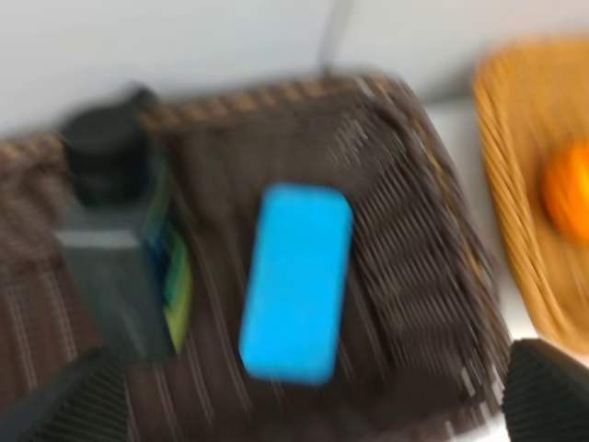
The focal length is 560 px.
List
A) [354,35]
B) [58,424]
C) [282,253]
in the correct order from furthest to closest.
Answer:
[354,35]
[282,253]
[58,424]

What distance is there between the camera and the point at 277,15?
0.35 metres

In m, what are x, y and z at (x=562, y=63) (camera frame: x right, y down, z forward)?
(0.196, -0.120, 0.420)

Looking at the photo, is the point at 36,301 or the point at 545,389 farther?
the point at 36,301

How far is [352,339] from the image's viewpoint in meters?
0.35

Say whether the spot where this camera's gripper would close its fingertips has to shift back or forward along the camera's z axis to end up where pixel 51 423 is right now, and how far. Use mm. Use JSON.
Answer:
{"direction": "back", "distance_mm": 31}

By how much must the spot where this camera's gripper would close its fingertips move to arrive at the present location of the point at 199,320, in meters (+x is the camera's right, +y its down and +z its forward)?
(-0.065, 0.029, 0.221)

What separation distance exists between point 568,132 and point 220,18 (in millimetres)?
265

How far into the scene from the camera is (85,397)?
0.343 feet

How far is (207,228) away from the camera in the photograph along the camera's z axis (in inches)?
14.44

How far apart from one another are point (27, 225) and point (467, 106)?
326 mm

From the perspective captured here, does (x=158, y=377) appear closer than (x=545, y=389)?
No

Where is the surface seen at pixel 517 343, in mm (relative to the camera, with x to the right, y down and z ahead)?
(46, 25, 119)

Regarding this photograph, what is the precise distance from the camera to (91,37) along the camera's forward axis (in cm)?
33.2

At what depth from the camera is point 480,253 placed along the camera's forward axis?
1.017ft

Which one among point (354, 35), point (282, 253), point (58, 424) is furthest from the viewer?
point (354, 35)

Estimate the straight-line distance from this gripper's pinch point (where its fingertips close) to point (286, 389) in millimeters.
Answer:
228

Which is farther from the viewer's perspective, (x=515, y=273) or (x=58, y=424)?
(x=515, y=273)

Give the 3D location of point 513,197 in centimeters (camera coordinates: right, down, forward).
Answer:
(13.5, -1.7, 35.5)

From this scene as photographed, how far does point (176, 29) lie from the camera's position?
0.34 metres

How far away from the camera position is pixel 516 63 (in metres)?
0.41

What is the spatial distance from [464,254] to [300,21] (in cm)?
18.2

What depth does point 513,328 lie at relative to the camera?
0.37 meters

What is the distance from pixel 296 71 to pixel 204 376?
0.22 m

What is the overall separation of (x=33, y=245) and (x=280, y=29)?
0.21m

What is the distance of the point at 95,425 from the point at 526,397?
8.6 centimetres

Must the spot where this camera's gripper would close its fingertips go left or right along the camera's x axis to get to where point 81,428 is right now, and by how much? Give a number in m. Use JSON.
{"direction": "left", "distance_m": 0.043}
